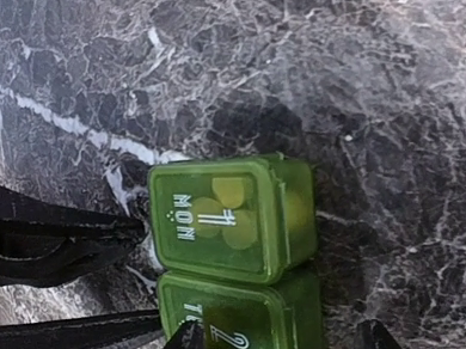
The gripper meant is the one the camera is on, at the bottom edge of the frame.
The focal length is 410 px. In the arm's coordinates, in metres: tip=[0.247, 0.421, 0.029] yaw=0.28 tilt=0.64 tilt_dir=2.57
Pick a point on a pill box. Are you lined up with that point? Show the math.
Pill box: pixel (234, 220)
Where the gripper would land, going straight down: (281, 340)
Gap right in the image ≈ -0.006 m
Gap up in the image ≈ 0.033 m
Image right, in the arm's axes = (cos(yaw), sin(yaw)) = (cos(0.28), sin(0.28)) = (0.961, 0.276)
Image up, in the arm's axes = (-sin(yaw), cos(yaw)) = (-0.276, 0.961)
Move = gap right × image right + gap up × image up = -0.006 × (0.961, 0.276) + 0.033 × (-0.276, 0.961) = (-0.015, 0.030) m
Target = tip + move = (0.247, 0.421) + (-0.015, 0.030) = (0.232, 0.451) m
Distance to move = √((-0.015)² + 0.030²) = 0.034 m
Lined up (within 0.02 m)? 0.034 ≥ 0.02, so no
